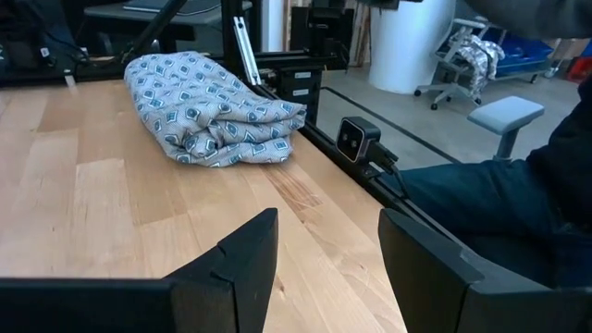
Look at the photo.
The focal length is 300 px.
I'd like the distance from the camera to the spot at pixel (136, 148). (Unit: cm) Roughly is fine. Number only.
37
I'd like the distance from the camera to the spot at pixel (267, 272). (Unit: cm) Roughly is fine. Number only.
9
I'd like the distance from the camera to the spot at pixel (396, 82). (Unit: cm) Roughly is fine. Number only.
315
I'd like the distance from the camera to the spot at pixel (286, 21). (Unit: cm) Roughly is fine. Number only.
306
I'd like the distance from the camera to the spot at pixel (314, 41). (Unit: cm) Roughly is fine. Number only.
75
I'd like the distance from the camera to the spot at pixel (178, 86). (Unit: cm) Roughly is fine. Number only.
43
